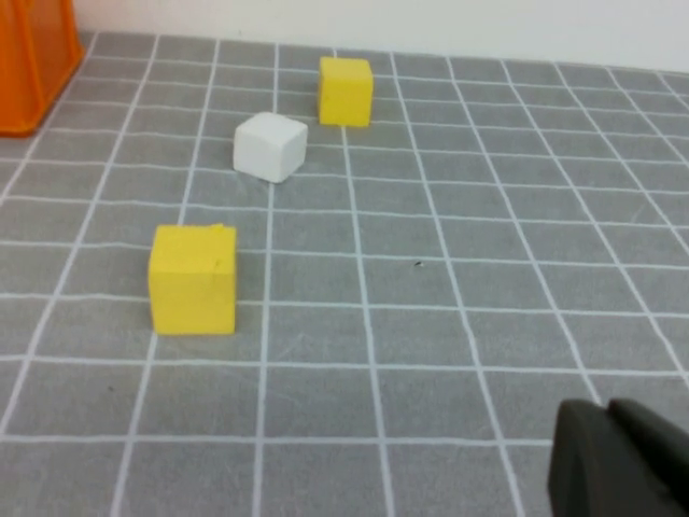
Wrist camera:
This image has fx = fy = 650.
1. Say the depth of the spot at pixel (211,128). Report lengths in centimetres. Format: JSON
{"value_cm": 44.3}
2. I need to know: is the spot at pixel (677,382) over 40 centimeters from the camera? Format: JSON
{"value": false}
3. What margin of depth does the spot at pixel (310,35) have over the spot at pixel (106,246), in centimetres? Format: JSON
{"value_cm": 23.4}
